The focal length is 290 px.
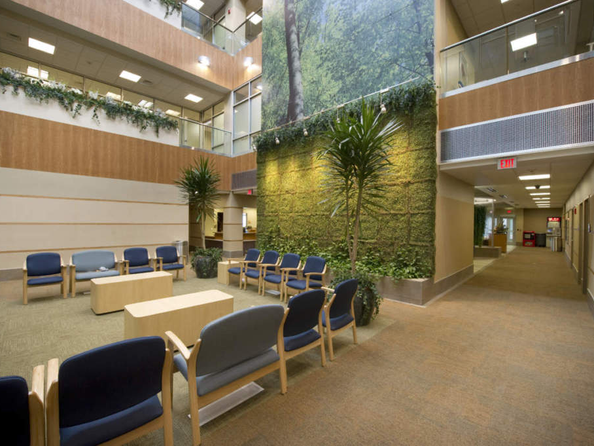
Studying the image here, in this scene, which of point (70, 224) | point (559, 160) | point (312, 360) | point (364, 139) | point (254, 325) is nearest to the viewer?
point (254, 325)

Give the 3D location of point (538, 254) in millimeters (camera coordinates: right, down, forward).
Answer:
(10954, 1425, 12451)

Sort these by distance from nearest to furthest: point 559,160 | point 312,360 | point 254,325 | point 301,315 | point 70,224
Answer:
point 254,325
point 301,315
point 312,360
point 559,160
point 70,224

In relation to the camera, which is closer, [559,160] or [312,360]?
[312,360]

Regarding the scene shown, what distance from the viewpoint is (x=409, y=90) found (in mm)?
5169

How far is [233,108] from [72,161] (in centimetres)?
559

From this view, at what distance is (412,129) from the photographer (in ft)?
17.3

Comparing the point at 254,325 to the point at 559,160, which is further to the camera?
the point at 559,160

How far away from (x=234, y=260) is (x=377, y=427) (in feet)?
16.8

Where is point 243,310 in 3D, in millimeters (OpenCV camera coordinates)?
(-342, 575, 1896)

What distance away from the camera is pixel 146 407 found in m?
1.64

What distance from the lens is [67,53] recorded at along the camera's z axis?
8968 mm

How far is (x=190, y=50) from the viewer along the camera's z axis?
10.0 metres

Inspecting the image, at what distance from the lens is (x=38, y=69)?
9.51 metres

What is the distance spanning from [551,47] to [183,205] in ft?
30.7

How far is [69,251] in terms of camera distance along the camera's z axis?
7.44m

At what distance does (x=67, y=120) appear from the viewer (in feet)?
24.3

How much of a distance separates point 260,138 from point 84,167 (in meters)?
4.57

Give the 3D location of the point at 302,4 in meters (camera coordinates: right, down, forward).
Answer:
(0.18, -5.87, 7.70)

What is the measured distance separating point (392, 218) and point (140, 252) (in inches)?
216

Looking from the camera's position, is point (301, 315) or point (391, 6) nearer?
point (301, 315)

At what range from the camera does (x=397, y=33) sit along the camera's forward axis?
18.6 ft

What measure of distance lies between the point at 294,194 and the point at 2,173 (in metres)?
6.48
